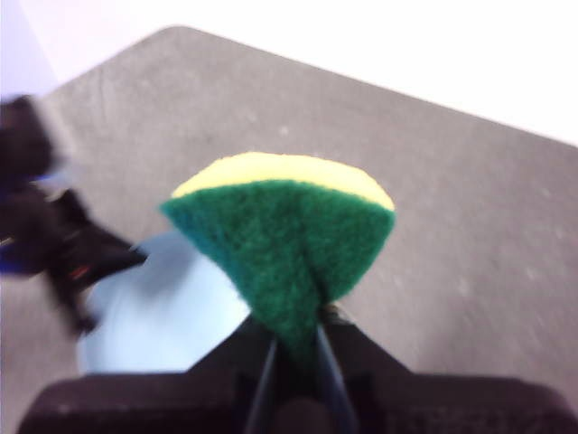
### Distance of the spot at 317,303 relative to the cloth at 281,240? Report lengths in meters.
0.021 m.

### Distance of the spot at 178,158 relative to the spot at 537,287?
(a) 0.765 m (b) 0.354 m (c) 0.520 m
c

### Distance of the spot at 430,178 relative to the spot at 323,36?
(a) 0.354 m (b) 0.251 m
a

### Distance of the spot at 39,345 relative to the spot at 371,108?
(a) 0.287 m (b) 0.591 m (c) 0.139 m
b

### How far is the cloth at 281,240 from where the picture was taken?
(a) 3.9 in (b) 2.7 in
a

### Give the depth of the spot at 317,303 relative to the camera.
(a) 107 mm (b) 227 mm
a

